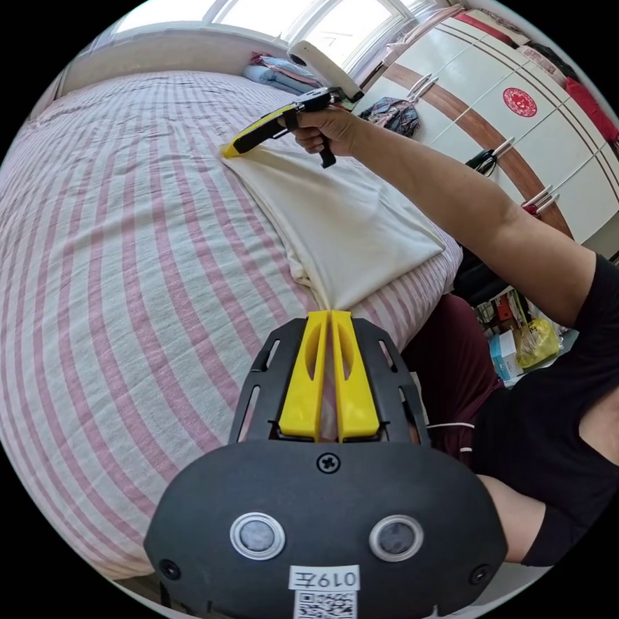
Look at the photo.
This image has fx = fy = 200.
**Question:** The spot at pixel (x=366, y=283) or the spot at pixel (x=195, y=237), which one's closer?
**Answer:** spot at pixel (x=195, y=237)

**Question:** Is the spot at pixel (x=256, y=274) or the spot at pixel (x=340, y=223) the nearer one?
**Answer:** spot at pixel (x=256, y=274)

**Question:** Quick one: depth of the spot at pixel (x=171, y=226)? Report lengths in cm. Digits only.
**Answer:** 22.1

**Question:** Tell me how much more distant the spot at pixel (x=253, y=167) is than the spot at pixel (x=197, y=180). Report lengths in cm. Digits only.
**Answer:** 5.2

